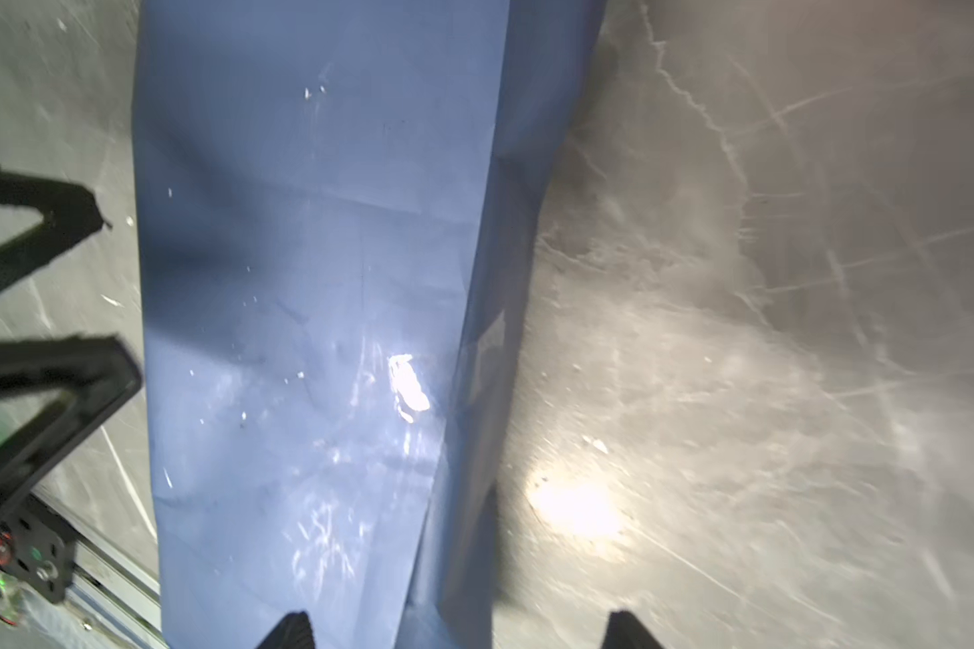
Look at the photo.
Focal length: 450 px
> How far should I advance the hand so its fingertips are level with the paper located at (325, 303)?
Around 68 millimeters.
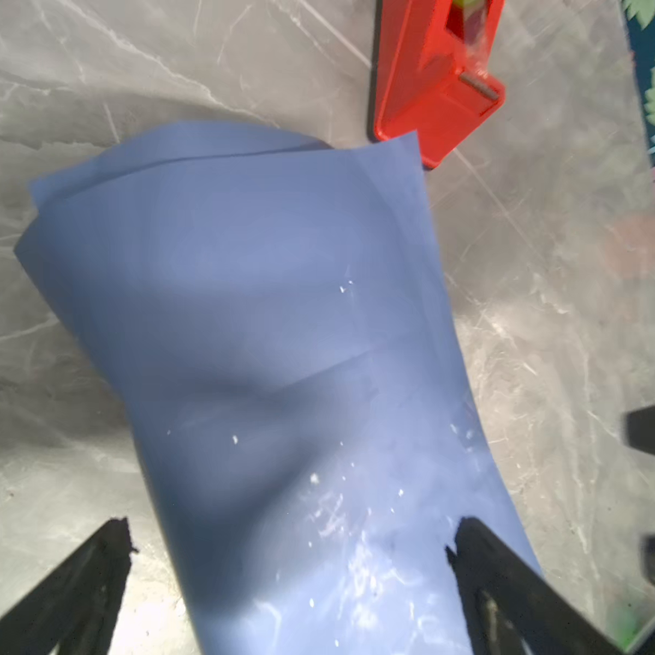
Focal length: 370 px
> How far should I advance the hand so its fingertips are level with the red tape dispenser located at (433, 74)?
Around 192 millimeters.
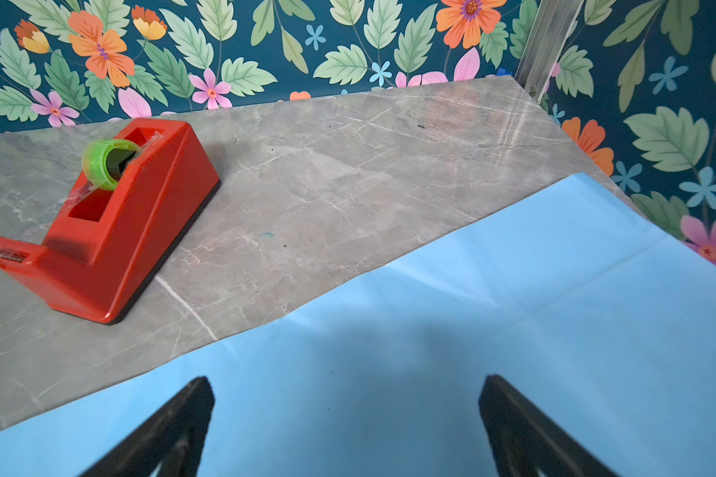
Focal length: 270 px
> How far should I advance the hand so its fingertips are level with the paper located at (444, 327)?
Around 73 millimeters.
